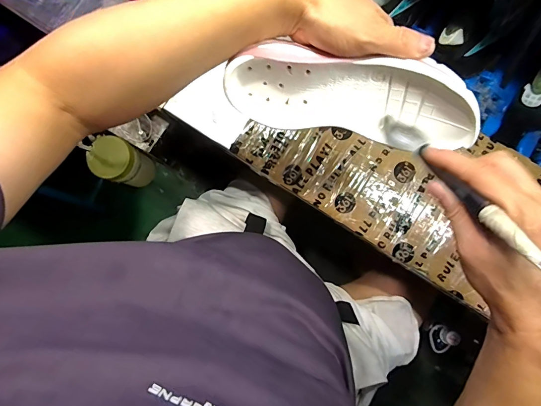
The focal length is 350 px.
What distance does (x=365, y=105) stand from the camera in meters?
0.34

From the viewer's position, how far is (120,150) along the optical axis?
1.926ft

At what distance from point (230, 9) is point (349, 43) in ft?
0.33

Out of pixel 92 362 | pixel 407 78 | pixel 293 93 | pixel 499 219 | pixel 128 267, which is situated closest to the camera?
pixel 92 362

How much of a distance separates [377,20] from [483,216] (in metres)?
0.17

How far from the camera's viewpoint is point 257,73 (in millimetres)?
337

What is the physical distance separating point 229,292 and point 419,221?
0.34 m

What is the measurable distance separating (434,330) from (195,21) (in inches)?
39.75

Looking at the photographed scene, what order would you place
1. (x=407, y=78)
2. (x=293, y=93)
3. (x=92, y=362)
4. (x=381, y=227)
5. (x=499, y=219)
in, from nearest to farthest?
(x=92, y=362), (x=499, y=219), (x=407, y=78), (x=293, y=93), (x=381, y=227)

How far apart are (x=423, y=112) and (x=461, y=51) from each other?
32.0 cm

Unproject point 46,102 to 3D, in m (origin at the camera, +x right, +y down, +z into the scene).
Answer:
(-0.171, -0.077, 0.272)

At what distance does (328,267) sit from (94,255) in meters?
1.02

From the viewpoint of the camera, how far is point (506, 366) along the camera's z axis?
0.863ft

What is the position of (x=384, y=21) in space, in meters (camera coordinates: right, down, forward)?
(0.093, -0.149, 0.282)

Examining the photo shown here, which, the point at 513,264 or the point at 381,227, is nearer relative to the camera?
the point at 513,264

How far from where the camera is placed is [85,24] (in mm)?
277

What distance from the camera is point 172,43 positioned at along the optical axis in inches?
11.00

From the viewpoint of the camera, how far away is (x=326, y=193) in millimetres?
537

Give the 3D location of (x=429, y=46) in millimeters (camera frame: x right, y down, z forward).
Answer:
(134, -131, 287)

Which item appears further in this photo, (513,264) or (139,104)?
(139,104)

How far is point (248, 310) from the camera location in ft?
1.04

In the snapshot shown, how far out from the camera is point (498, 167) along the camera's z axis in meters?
0.26

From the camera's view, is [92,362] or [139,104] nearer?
[92,362]
